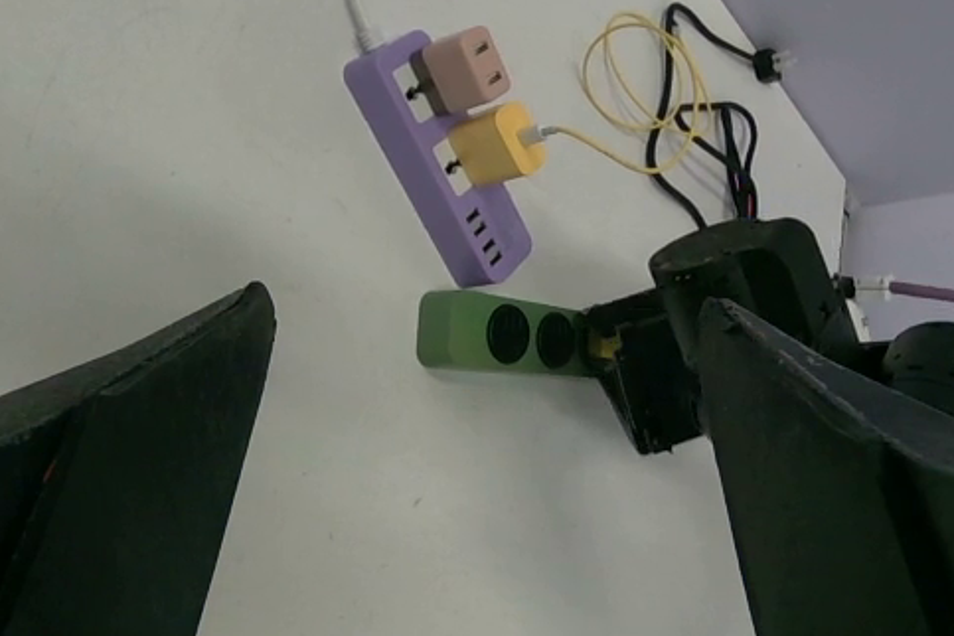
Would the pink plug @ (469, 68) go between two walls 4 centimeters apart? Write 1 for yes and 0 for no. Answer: 0
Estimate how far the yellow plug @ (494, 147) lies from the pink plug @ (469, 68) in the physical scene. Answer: 49 millimeters
